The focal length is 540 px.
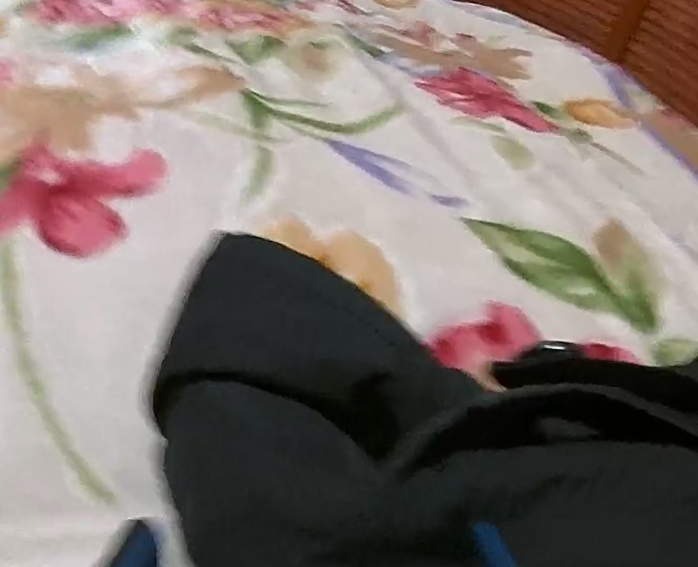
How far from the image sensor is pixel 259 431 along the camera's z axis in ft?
0.41

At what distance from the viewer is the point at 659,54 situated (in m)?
0.76

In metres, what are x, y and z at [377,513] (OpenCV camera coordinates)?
(0.007, 0.052, 0.115)

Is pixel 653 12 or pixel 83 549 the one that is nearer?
pixel 83 549

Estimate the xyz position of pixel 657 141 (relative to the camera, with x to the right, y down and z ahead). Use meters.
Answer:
(0.337, -0.172, 0.511)

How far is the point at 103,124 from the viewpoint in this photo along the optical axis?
0.29 meters

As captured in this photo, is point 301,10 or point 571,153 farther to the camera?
point 301,10

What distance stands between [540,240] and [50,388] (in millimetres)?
258

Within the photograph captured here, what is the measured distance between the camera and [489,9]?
2.565 ft

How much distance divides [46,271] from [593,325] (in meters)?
0.25

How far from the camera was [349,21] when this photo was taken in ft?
2.05

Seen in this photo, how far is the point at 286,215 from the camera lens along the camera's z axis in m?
0.25

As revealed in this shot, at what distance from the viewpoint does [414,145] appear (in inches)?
13.86

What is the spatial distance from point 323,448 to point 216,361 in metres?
0.04

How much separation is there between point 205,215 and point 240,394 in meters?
0.12

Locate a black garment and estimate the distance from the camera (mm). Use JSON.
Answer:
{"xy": [502, 506], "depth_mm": 124}

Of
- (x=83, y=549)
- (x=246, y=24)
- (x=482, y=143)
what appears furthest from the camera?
(x=246, y=24)

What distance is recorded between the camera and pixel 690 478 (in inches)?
5.51
